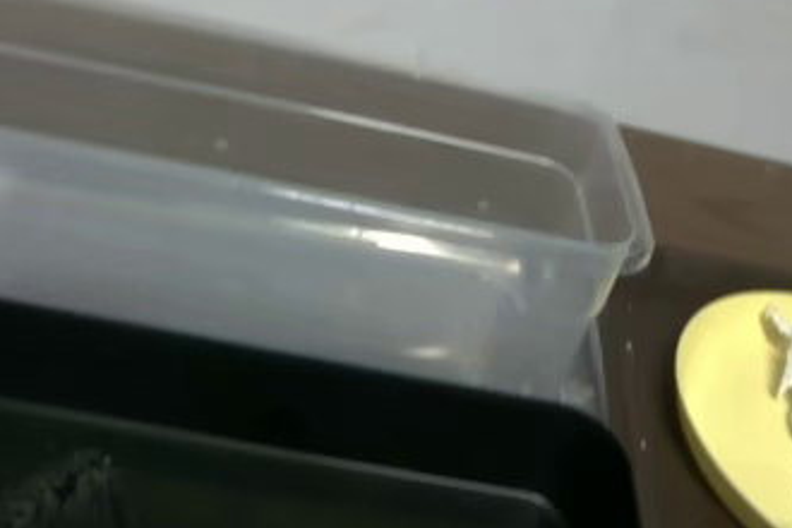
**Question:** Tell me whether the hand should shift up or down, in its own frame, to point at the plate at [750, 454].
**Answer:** To aim directly at the plate at [750, 454], the end effector must shift, in its own frame, down.

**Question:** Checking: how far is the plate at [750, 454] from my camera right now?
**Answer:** From the viewpoint of this photo, the plate is 33.0 centimeters away.

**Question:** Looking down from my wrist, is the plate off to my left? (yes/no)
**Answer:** no

